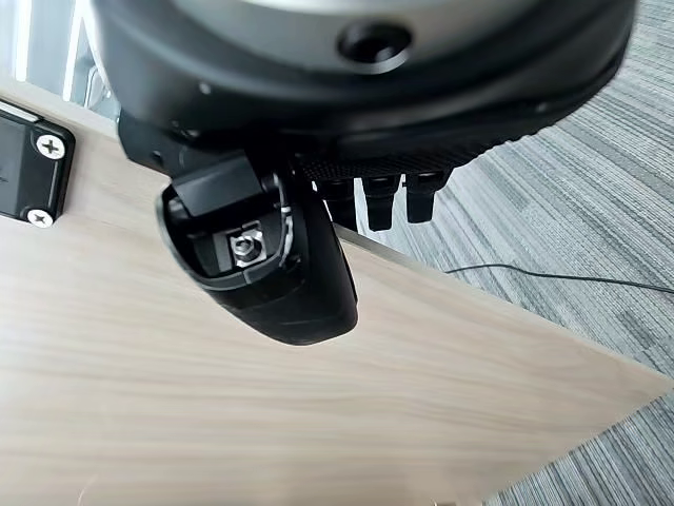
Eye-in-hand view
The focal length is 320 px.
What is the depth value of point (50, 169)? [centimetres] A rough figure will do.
approx. 11 cm
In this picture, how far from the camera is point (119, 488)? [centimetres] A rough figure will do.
approx. 25 cm
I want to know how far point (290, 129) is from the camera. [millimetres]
approx. 54 mm
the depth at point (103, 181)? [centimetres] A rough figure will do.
approx. 12 cm
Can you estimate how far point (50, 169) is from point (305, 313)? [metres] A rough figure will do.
approx. 0.11 m
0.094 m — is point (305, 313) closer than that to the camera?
yes
